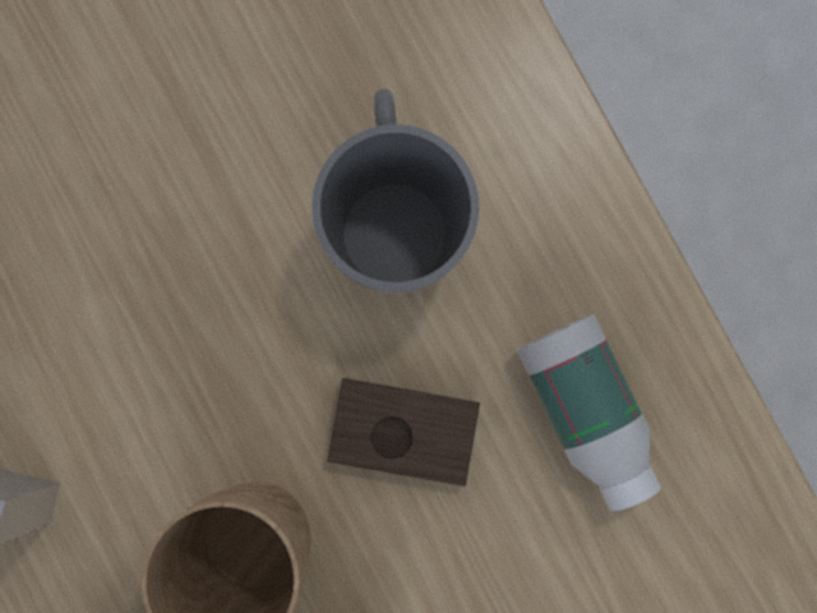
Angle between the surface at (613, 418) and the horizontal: 11°
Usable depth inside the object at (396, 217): 3.7 inches
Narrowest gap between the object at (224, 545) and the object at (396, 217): 4.4 inches
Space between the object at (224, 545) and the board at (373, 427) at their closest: 1.1 inches
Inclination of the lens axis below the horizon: 86°
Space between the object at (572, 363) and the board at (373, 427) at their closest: 1.2 inches
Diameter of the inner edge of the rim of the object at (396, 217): 2.8 inches
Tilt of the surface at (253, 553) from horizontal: 0°
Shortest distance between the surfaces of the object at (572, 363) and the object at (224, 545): 5.6 inches
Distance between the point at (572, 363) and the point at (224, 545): 8.5 inches
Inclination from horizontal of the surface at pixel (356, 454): 0°
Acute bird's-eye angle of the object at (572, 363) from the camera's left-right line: 65°
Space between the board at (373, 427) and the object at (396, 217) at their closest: 2.0 inches
